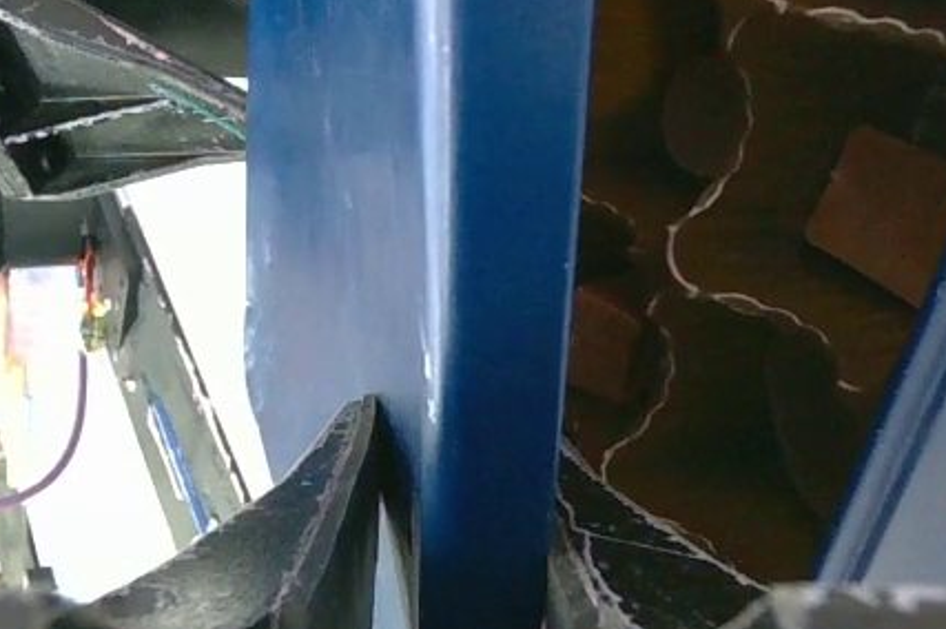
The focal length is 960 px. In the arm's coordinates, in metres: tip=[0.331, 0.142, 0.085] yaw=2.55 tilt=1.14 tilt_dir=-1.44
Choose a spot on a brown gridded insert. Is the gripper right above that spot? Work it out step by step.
Brown gridded insert: at (761, 286)
Spot straight below the gripper: (669, 380)
Offset right in the picture ≈ 0.025 m
Offset up in the picture ≈ 0.020 m
Picture right, in the arm's axes = (cos(yaw), sin(yaw)) = (cos(2.55), sin(2.55)) = (-0.830, 0.558)
Picture up, in the arm's axes = (-sin(yaw), cos(yaw)) = (-0.558, -0.830)
Move = offset right · picture right + offset up · picture up = 0.025 · (-0.830, 0.558) + 0.020 · (-0.558, -0.830) = (-0.032, -0.003) m
Goal = tip + move = (0.331, 0.142) + (-0.032, -0.003) = (0.299, 0.139) m
Length of the move = √((-0.032)² + (-0.003)²) = 0.032 m
Lined up (within 0.02 m)? 0.032 ≥ 0.02, so no
